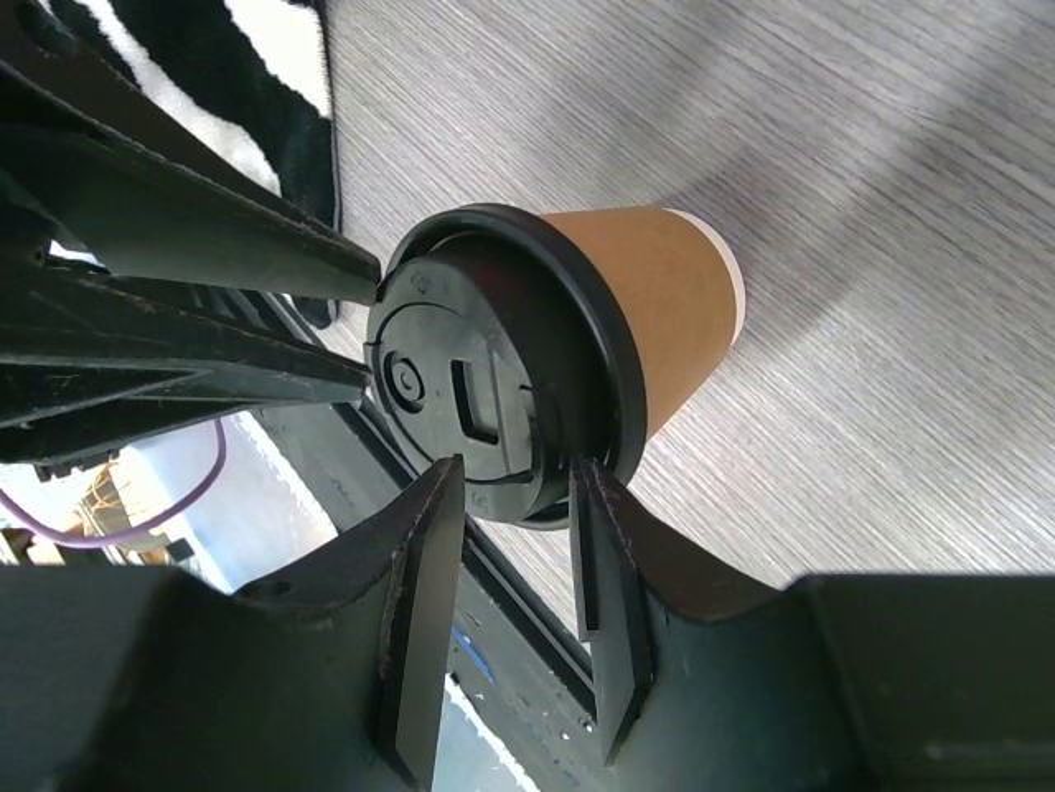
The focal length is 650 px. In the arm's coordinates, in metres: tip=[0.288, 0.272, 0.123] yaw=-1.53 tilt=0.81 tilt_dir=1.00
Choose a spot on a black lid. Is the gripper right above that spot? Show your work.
Black lid: pixel (506, 370)
Where the gripper would land: (522, 470)
Gap right in the image ≈ -0.004 m
Gap up in the image ≈ 0.024 m
Image right, in the arm's axes = (cos(yaw), sin(yaw)) = (cos(-1.53), sin(-1.53)) = (0.041, -0.999)
Image up, in the arm's axes = (-sin(yaw), cos(yaw)) = (0.999, 0.041)
Move = gap right × image right + gap up × image up = -0.004 × (0.041, -0.999) + 0.024 × (0.999, 0.041) = (0.024, 0.005) m
New position = tip + move = (0.288, 0.272) + (0.024, 0.005) = (0.312, 0.277) m
Distance to move = √(0.024² + 0.005²) = 0.025 m
Lined up (within 0.02 m)? 0.025 ≥ 0.02, so no
